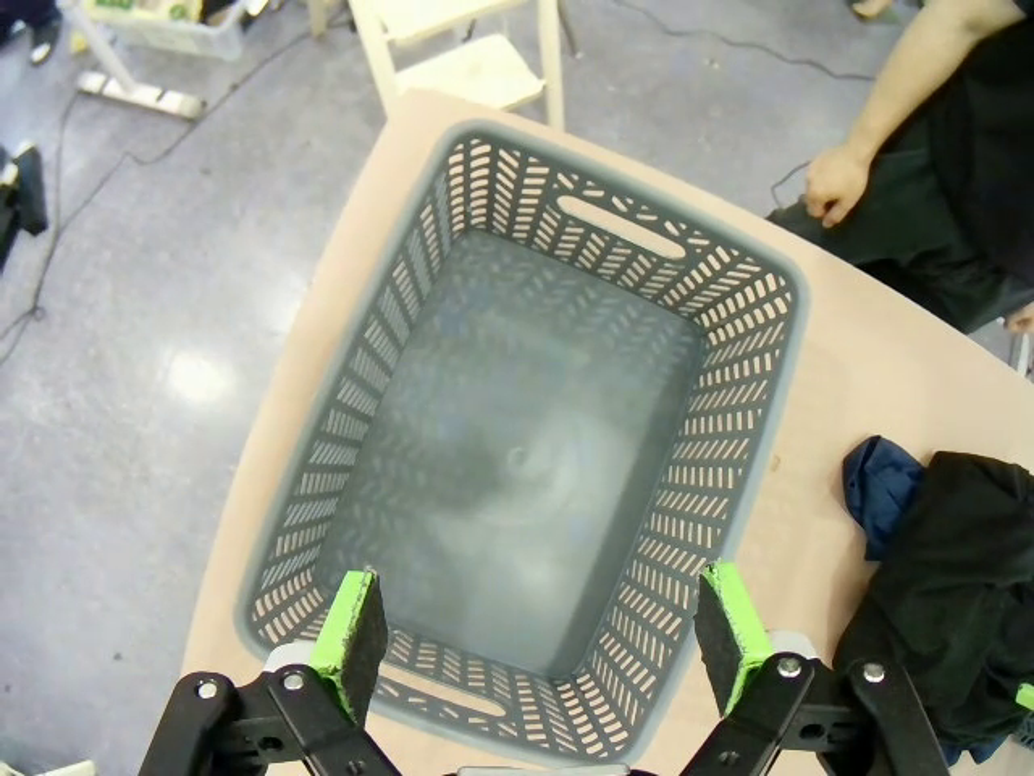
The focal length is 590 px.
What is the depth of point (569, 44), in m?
1.394
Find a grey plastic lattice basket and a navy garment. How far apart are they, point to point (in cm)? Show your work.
Grey plastic lattice basket: at (546, 411), depth ≈ 40.5 cm
Navy garment: at (881, 472), depth ≈ 41.2 cm
Gap across the image ≈ 28.1 cm
Depth gap = 41.2 − 40.5 = 0.7 cm
Distance = √(gap across the image² + depth gap²) = √(28.1² + 0.7²) = 28.1 cm
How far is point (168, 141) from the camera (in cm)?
126.3
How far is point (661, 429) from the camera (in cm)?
41.2
